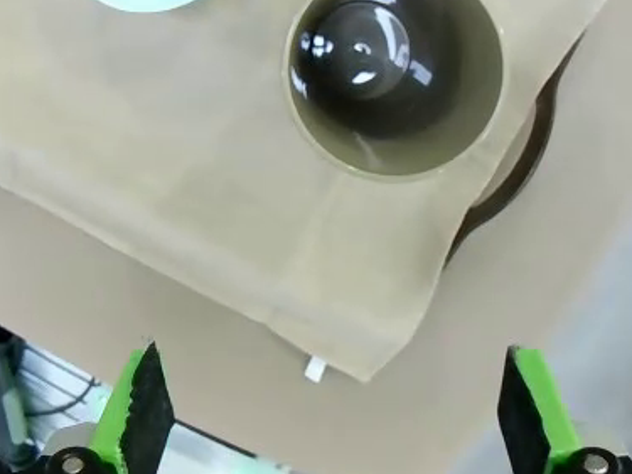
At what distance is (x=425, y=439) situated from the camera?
48.4 centimetres

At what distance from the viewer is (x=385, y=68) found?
0.349 m

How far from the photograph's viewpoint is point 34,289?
434mm

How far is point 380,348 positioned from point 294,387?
0.258 ft

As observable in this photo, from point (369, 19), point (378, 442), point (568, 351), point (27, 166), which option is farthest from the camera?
point (568, 351)

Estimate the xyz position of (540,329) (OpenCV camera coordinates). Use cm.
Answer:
(17.2, 7.3, 44.7)

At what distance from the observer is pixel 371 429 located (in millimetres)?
478

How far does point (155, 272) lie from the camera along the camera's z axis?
42.9 centimetres

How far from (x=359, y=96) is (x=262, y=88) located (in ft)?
0.210

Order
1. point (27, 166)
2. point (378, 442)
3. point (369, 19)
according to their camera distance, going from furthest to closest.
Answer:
point (378, 442) > point (27, 166) > point (369, 19)

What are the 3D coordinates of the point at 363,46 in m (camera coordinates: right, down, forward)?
(0.028, -0.112, 0.346)

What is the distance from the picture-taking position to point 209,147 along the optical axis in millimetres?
385

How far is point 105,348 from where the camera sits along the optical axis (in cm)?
45.2

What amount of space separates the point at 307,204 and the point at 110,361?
204mm

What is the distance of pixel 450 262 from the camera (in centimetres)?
42.5

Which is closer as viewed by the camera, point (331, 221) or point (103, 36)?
point (103, 36)

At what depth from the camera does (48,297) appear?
0.436 m

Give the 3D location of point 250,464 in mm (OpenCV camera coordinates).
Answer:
(-74, 257, 655)

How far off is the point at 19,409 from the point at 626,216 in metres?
0.627

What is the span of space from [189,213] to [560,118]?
0.258 m

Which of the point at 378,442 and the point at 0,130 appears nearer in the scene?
the point at 0,130

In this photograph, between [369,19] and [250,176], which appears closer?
[369,19]

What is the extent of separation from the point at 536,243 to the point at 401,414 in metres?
0.171
